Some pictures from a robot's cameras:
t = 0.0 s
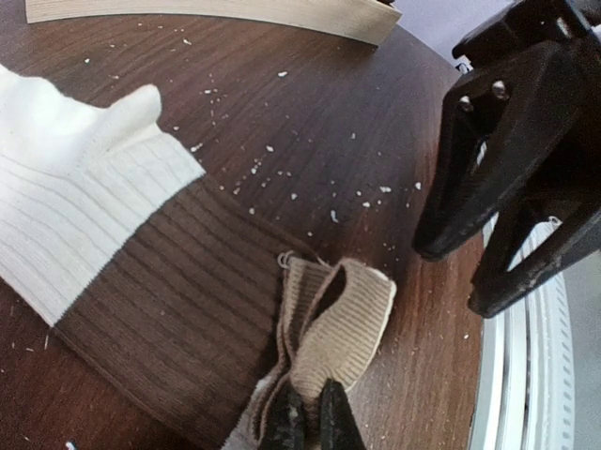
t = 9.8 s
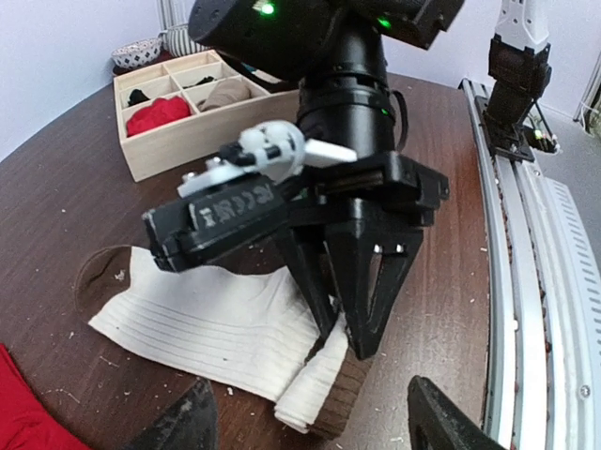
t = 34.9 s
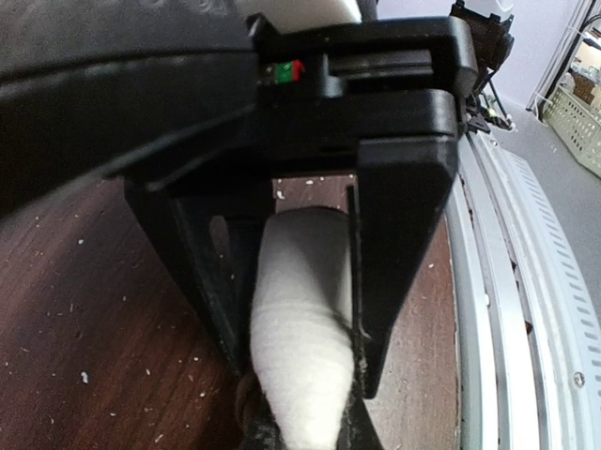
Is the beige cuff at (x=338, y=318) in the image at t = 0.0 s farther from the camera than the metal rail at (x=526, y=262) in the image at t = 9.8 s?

nope

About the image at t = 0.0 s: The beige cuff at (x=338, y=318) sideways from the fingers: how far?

right by 0.8 cm

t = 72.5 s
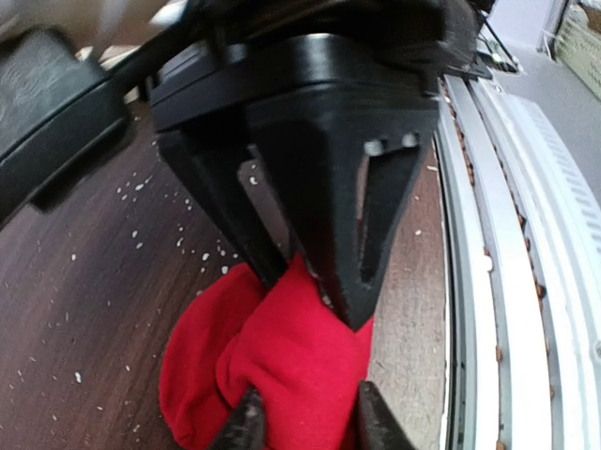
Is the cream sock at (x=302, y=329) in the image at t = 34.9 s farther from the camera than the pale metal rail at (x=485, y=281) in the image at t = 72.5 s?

nope

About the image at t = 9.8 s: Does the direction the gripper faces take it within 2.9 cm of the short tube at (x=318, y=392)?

nope

